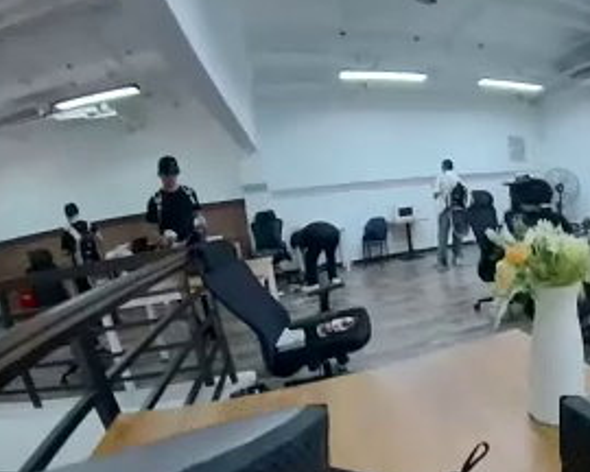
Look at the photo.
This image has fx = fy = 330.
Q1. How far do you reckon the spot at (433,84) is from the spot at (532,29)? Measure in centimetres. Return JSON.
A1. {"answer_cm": 216}

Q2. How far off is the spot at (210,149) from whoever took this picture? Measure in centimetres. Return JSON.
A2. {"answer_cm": 563}

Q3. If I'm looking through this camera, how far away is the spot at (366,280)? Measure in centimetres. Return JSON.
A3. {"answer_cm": 466}

